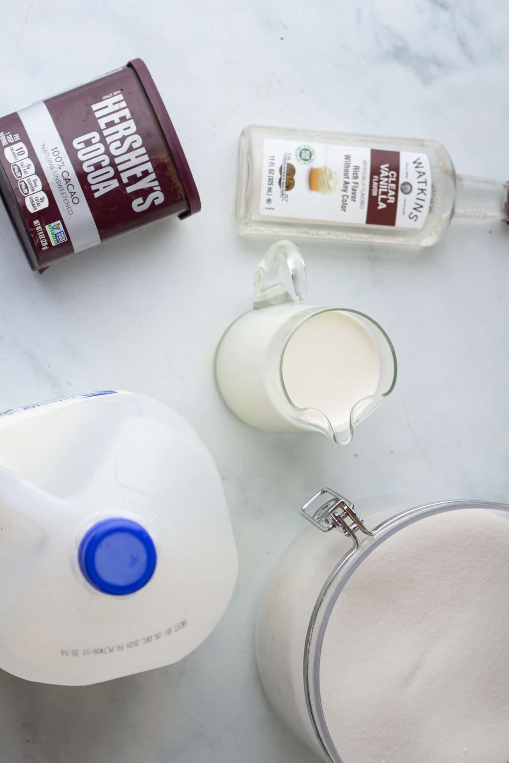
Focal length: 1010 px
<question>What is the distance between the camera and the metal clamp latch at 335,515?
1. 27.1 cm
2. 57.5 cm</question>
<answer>2.</answer>
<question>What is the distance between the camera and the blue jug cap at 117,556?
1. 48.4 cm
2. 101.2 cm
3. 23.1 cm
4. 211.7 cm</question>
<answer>1.</answer>
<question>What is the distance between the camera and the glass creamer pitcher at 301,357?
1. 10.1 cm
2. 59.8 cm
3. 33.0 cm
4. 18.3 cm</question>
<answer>2.</answer>
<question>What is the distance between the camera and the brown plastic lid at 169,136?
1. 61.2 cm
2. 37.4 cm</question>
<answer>1.</answer>
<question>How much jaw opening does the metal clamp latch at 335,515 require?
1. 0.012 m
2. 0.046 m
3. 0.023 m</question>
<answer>3.</answer>
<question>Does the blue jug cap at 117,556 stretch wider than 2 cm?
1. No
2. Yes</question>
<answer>2.</answer>
